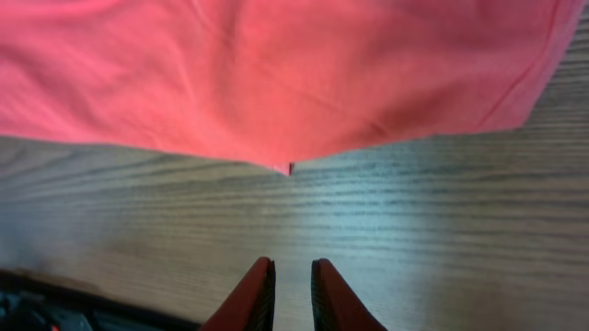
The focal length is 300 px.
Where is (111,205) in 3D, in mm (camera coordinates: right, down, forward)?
(-178, 41, 292)

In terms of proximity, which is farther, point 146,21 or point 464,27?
point 146,21

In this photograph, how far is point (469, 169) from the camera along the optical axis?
16.8cm

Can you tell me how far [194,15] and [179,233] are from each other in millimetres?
188

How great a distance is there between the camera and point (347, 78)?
0.169 meters

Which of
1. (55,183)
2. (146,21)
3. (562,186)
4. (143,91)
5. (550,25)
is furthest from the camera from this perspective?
(55,183)

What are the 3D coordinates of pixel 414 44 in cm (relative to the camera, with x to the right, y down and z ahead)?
(6.3, -6.1, 15.1)

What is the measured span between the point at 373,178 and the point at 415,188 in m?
0.026

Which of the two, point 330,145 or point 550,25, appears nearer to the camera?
point 550,25

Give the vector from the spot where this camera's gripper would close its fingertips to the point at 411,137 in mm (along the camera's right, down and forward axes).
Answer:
(69, -50, 76)

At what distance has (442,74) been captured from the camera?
0.153 meters

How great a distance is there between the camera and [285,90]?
182mm

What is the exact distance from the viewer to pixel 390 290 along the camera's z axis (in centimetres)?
22.3

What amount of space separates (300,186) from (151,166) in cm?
13.2

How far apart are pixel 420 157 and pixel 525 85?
0.060 metres

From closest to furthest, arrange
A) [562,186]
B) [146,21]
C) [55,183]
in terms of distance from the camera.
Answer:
[562,186] → [146,21] → [55,183]

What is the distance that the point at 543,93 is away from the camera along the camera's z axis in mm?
142

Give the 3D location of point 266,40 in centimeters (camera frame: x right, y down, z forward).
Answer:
(-1.5, -7.2, 17.4)

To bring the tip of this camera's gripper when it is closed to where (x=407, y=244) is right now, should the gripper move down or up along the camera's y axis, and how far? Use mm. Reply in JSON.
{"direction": "down", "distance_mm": 19}

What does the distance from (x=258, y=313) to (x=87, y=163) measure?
280 millimetres

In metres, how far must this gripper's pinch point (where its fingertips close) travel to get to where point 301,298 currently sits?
0.185

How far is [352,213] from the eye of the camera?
0.206 m

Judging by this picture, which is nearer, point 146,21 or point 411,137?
point 411,137

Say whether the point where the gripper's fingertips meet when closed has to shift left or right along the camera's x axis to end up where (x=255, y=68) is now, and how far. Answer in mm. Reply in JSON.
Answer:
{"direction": "left", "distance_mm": 22}

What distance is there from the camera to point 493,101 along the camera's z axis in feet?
0.493

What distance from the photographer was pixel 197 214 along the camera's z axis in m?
0.258

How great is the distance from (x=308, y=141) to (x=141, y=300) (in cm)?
30.9
